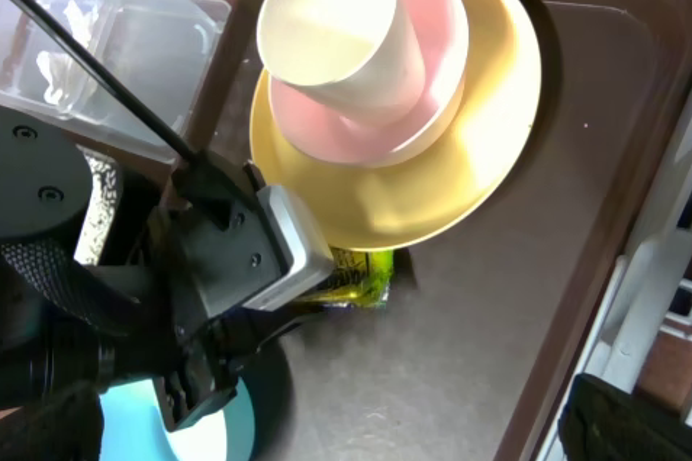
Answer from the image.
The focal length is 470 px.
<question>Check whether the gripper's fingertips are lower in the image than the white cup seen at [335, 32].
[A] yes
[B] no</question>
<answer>A</answer>
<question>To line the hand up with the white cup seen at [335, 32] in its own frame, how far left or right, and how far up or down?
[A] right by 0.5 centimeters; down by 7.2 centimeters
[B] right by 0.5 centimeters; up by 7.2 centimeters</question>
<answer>B</answer>
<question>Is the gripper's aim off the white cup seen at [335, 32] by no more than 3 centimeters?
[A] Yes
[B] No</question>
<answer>B</answer>
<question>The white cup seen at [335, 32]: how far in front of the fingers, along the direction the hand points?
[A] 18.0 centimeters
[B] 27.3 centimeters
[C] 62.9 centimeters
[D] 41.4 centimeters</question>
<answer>A</answer>
